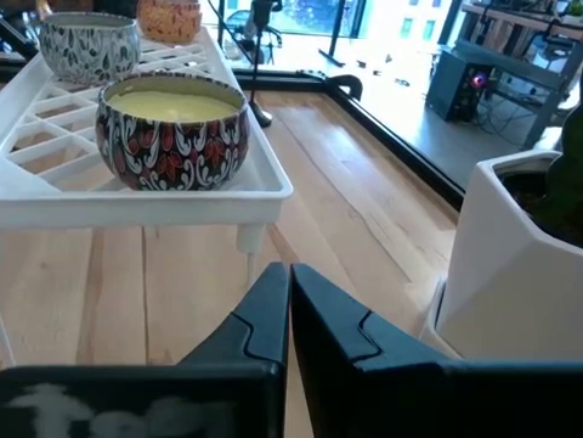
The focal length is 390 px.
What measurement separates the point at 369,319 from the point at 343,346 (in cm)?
1.0

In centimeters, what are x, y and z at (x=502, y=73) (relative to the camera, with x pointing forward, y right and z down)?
(339.1, 171.9, -119.1)

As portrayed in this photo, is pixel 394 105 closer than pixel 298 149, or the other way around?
pixel 298 149

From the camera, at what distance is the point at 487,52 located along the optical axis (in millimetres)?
3348

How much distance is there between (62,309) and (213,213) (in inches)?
7.85

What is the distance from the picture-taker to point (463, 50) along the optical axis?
344.0 centimetres

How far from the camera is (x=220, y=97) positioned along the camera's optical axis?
0.17 meters

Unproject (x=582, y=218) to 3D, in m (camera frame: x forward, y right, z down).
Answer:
(0.230, 0.159, 0.000)

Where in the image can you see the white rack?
(90, 183)

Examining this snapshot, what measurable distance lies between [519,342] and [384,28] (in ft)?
13.86

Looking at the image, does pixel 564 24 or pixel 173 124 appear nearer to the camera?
pixel 173 124

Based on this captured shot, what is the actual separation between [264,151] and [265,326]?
12.1cm

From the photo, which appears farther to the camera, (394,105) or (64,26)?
(394,105)

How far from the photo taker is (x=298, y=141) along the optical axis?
0.58m

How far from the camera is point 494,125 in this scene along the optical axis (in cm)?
339.3

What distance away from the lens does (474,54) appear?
3.36m

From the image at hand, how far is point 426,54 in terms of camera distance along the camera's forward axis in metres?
3.96

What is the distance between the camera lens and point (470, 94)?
11.258ft
